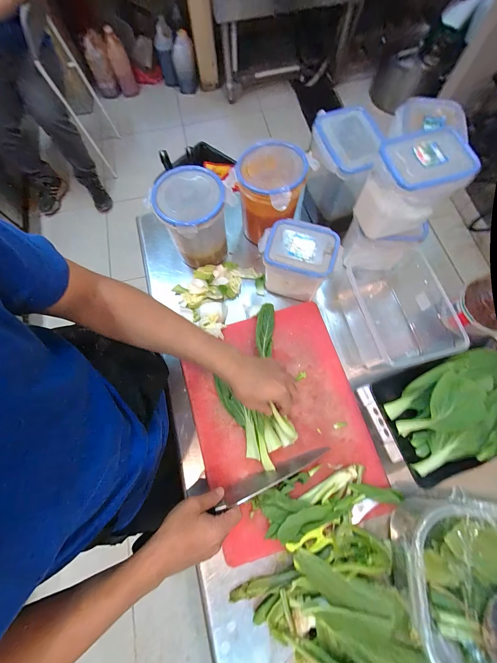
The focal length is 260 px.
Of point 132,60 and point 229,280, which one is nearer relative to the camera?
point 229,280

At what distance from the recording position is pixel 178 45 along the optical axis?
6.040 feet

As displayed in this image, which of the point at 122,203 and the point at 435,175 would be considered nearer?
the point at 435,175

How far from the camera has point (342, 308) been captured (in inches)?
24.10

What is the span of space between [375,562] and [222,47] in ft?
8.728

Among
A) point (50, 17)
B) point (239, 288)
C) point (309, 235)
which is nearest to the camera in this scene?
point (309, 235)

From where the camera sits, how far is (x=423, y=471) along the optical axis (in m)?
0.398

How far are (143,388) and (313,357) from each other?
31.5 centimetres

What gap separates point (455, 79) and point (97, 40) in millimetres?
2311

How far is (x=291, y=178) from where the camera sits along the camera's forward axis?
1.489 ft

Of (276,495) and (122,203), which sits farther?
(122,203)

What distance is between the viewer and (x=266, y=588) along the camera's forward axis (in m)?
0.411

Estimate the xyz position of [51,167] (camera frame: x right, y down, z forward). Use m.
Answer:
(-1.145, -0.956, 1.515)

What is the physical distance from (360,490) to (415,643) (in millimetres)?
189

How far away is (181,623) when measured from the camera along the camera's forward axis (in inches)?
40.07

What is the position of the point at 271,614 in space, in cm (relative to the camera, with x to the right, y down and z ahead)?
(3.5, 42.6, 39.3)

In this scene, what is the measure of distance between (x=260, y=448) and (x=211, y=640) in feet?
0.950

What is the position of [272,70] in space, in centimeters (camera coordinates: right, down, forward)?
(16.9, -183.9, 183.9)

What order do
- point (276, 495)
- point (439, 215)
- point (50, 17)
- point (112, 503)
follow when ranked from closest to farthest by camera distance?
point (112, 503) < point (276, 495) < point (50, 17) < point (439, 215)

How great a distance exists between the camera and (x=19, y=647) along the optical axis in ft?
0.830

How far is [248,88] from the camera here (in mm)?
1845

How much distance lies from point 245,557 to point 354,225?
0.606 meters

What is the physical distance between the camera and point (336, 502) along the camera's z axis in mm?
427
